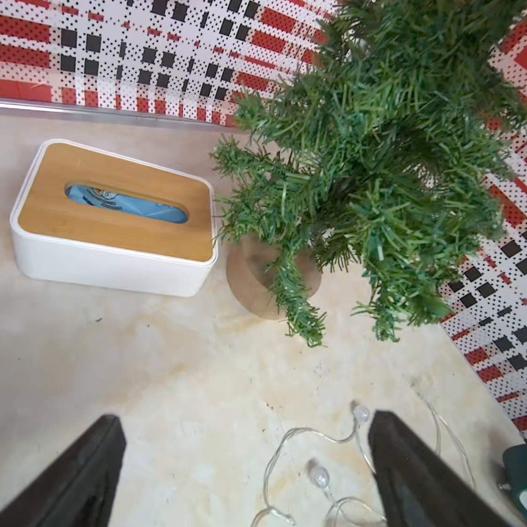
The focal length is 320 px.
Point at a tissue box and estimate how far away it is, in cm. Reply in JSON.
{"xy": [85, 244], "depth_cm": 27.3}
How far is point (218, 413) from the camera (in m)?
0.30
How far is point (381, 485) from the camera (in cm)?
8.8
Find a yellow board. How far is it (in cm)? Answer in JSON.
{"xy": [53, 216], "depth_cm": 27.6}
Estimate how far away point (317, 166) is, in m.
0.26
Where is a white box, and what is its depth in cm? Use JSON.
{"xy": [53, 258], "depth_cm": 27.7}
